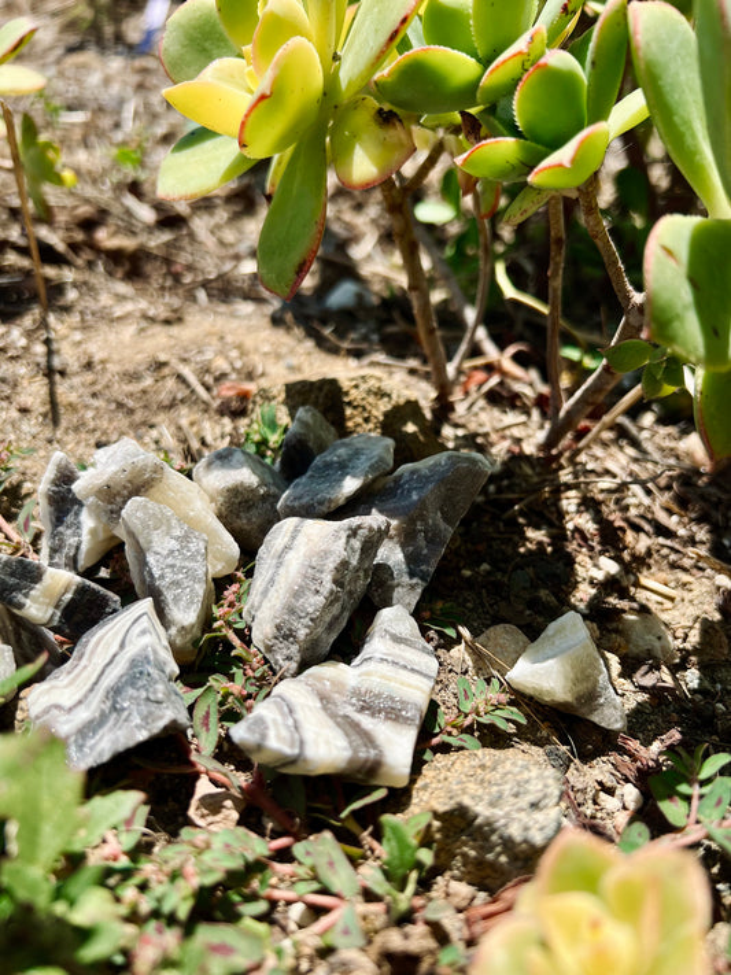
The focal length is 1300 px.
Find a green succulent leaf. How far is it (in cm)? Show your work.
Position in the image: (295, 217)
Edge pixels: (276, 294), (317, 125)
Apparent size = √((317 - 276)² + (294 - 125)²) = 174 px
True size ≈ 4.6 cm
Depth = focal length · true size / apparent size = 1300 · 4.6 / 174 = 34.4 cm
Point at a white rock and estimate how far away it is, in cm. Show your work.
Position in the image: (569, 673)
Edge pixels: (535, 641), (623, 727)
Apparent size = √((623 - 535)² + (727 - 641)²) = 123 px
True size ≈ 3.2 cm
Depth = focal length · true size / apparent size = 1300 · 3.2 / 123 = 33.8 cm
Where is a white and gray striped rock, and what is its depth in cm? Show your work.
Position in the image: (349, 711)
Edge pixels: (255, 760), (434, 658)
Apparent size = √((434 - 255)² + (760 - 658)²) = 206 px
True size ≈ 4.9 cm
Depth = focal length · true size / apparent size = 1300 · 4.9 / 206 = 30.9 cm
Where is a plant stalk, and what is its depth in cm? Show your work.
Position in the image: (417, 287)
Edge pixels: (390, 177), (447, 407)
Apparent size = √((447 - 390)² + (407 - 177)²) = 237 px
True size ≈ 7.3 cm
Depth = focal length · true size / apparent size = 1300 · 7.3 / 237 = 40.0 cm
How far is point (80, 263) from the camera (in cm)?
48.4
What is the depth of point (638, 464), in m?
0.430
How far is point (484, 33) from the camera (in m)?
0.327
